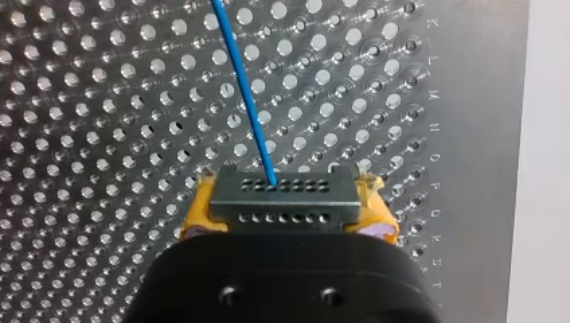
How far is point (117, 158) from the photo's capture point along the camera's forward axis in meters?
0.28

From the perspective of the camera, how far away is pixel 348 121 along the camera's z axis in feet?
0.83

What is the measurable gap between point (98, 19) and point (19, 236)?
19.3cm

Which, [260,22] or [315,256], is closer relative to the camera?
[315,256]

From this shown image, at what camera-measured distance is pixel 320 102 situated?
250 millimetres

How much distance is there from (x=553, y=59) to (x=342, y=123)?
12.3 cm

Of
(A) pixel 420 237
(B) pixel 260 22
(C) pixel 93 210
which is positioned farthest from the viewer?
(C) pixel 93 210

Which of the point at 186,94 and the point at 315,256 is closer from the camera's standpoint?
the point at 315,256

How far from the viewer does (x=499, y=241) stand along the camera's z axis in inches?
10.80

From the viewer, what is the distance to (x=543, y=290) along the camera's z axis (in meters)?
0.29

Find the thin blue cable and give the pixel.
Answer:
[248, 94]

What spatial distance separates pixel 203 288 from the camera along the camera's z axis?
7.5 centimetres

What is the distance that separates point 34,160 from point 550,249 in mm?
370

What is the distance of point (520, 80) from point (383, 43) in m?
0.08

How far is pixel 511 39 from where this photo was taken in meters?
0.22

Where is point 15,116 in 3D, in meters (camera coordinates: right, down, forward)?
(-0.185, -0.035, 0.279)

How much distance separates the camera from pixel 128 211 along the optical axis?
0.30 meters

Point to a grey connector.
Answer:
(282, 194)

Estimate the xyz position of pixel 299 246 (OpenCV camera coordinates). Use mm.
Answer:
(3, 17, 86)
